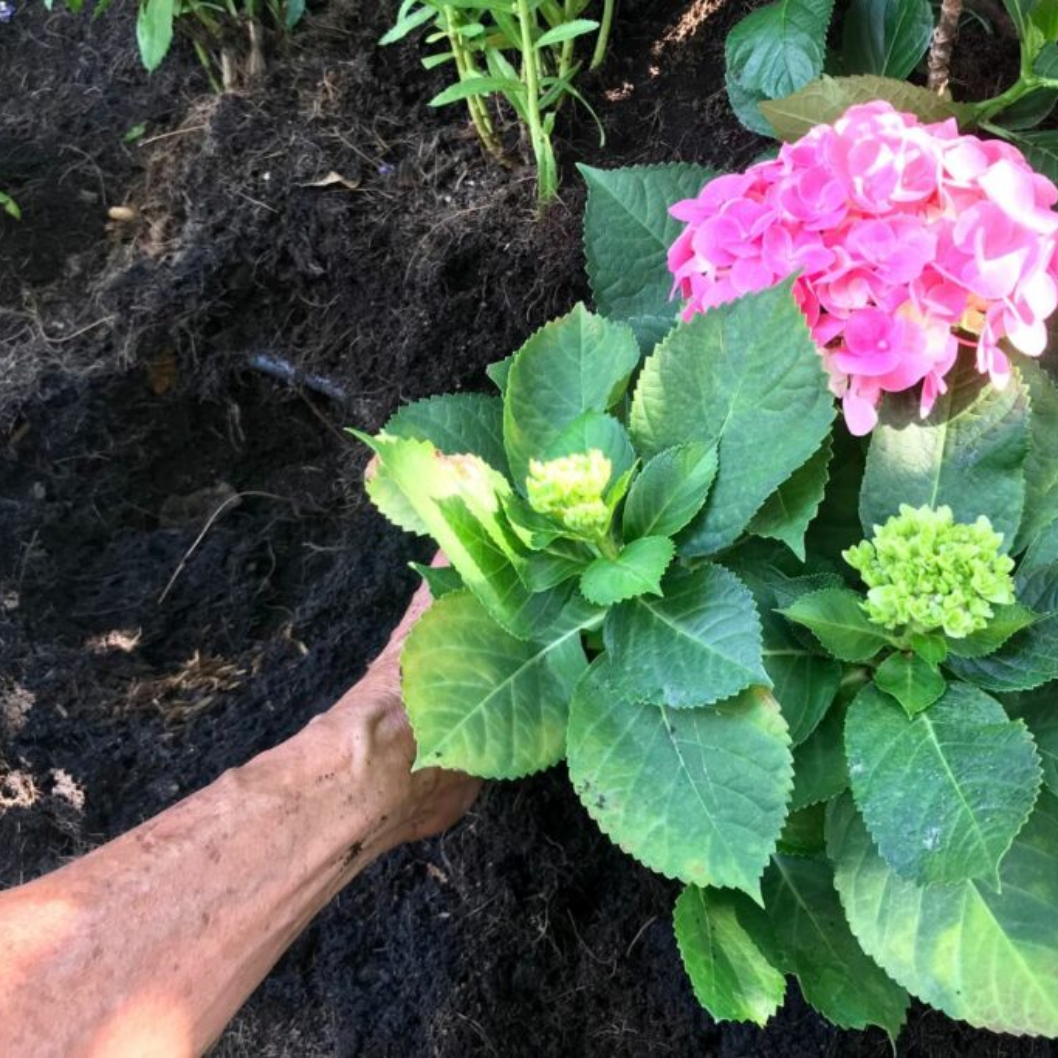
Prompt: Along the viewing direction, how far away is the lime green flower cluster at (933,573)?
Response: 0.524 metres

Prompt: Along the viewing direction, how far away is the pink hydrangea flower cluster at (886,251)?
Response: 0.529 metres

Prompt: Along the viewing direction, how far away is pixel (1044,417)?
Response: 0.600 metres

Prompt: Along the viewing direction, how far away is pixel (721,750)?
Response: 0.563 metres

Prompt: Along the viewing direction, how far away is pixel (795,436)?
Response: 0.562 metres

Prompt: Along the viewing direction, how far away is pixel (748,414)?
Response: 0.574 metres

Prompt: How much is the distance from the lime green flower cluster at (933,573) to the pink hydrangea flower cluster at (886,251)?
Response: 0.112 metres

Prompt: How far apart, point to point, are pixel (795,436) and pixel (1044,417)?
Response: 0.108 metres

